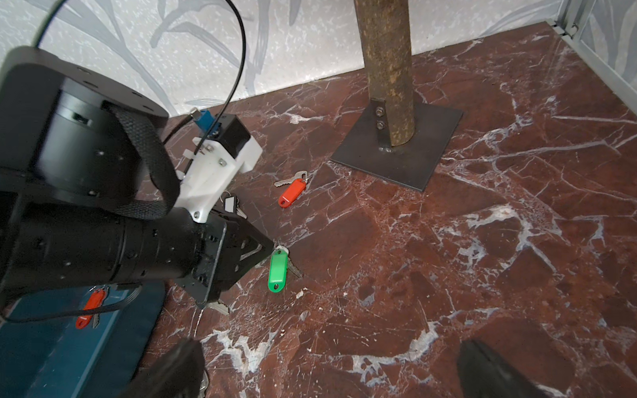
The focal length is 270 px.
Prompt: the camera and the green-tagged key seen at (277, 270) more than 0.1 m apart? Format: JSON
Response: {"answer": true}

Prompt: the camera and the point at (312, 4) more than 0.8 m apart? Format: JSON
Response: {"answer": false}

Prompt: What's the distance to the point at (120, 253) from the camera position, in metres? Format: JSON
Response: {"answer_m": 0.183}

Prompt: The point at (432, 230) farther than the point at (604, 349) by, in metres? Format: JSON
Response: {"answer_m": 0.095}

